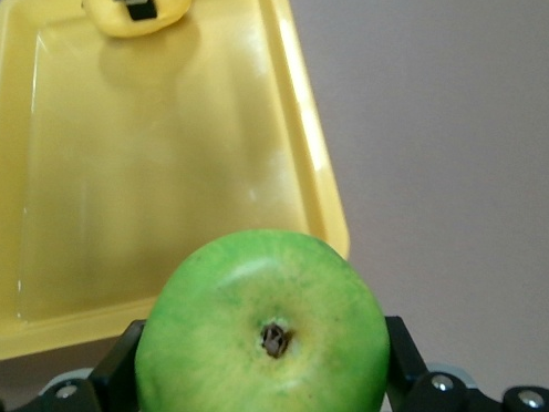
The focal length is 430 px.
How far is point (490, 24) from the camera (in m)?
0.39
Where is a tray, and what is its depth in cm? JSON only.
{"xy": [124, 153], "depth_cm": 35.1}
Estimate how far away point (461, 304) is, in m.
0.29
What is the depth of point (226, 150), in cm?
34.6
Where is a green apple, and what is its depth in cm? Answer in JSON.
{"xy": [265, 343], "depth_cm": 11.0}
